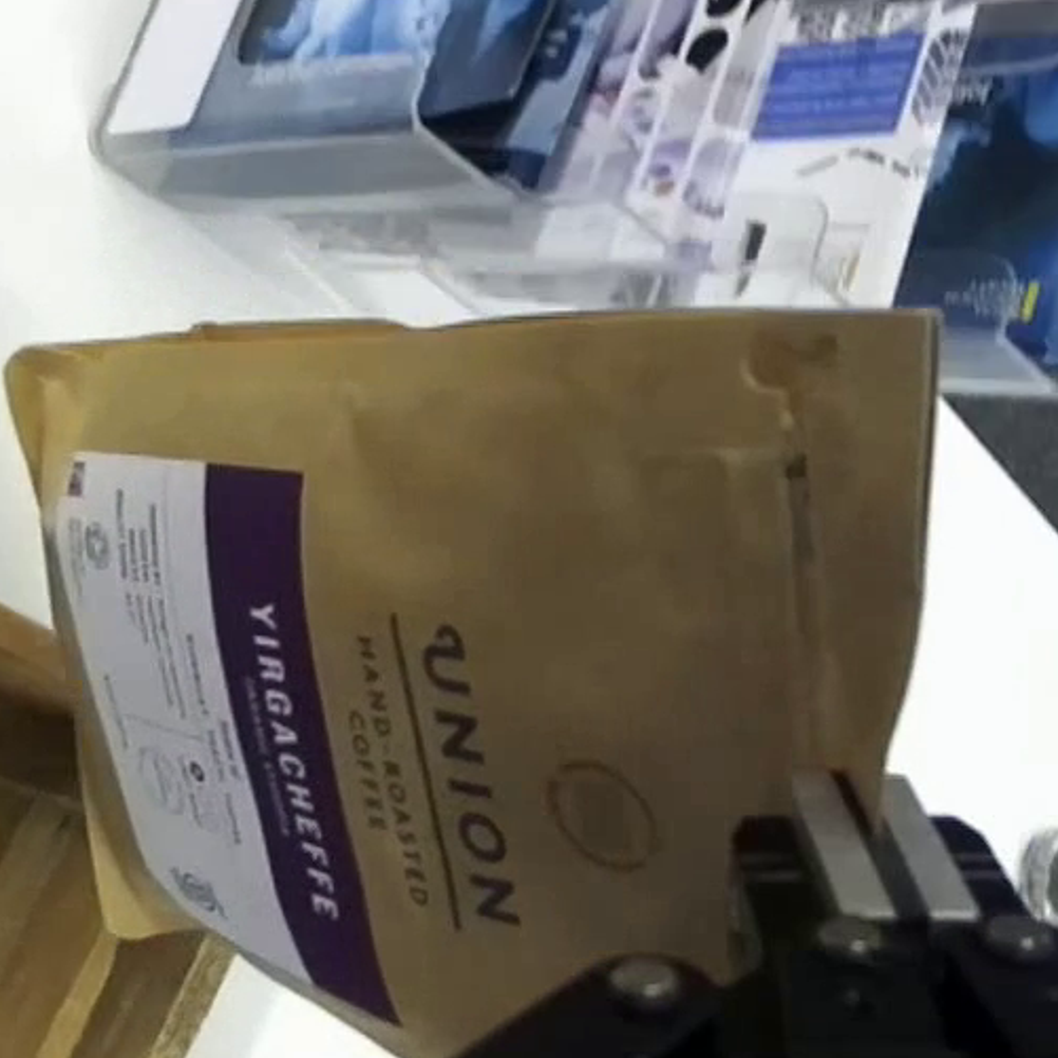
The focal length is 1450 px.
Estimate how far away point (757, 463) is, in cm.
16.3
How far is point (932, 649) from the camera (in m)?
0.819
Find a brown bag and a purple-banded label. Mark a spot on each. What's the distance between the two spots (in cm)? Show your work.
Brown bag: pixel (414, 816), depth ≈ 21.4 cm
Purple-banded label: pixel (256, 573), depth ≈ 21.7 cm
Difference across the image ≈ 4.3 cm
Depth difference = 21.7 - 21.4 = 0.3 cm
Distance = √(difference across the image² + depth difference²) = √(4.3² + 0.3²) = 4.3 cm
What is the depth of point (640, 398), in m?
0.170
